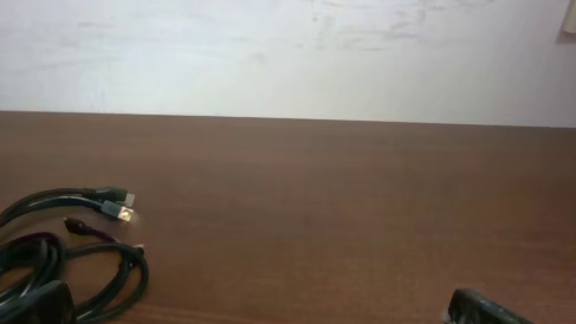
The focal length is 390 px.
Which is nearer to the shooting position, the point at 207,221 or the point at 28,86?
the point at 207,221

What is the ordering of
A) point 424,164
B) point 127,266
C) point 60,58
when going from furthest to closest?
point 60,58 > point 424,164 > point 127,266

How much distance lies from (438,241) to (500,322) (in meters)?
0.316

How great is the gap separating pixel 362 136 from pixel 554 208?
248mm

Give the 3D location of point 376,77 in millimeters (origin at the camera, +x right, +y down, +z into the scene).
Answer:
(133, -128, 593)

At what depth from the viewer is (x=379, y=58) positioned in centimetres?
57.9

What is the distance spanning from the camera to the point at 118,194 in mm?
394

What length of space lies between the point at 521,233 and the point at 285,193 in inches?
9.42

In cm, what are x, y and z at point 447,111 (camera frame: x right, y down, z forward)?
(24.7, -7.8, 61.4)

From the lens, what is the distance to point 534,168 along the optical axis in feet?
1.654

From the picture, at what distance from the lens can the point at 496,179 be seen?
1.570 ft

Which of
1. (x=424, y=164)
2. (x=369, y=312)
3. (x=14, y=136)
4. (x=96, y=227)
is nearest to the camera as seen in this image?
(x=369, y=312)

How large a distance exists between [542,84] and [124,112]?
655mm

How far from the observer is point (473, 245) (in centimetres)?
37.0

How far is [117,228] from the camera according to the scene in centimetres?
37.6

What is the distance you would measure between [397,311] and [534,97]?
46.3 cm

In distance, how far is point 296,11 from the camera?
0.552 metres

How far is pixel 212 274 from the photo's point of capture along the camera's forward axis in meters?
0.326

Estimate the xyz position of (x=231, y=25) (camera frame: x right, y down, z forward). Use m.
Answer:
(-0.084, -0.201, 0.564)

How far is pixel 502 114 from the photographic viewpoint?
2.012 feet

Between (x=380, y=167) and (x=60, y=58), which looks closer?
(x=380, y=167)

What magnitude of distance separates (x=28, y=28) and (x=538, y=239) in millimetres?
734

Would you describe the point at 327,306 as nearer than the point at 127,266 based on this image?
Yes
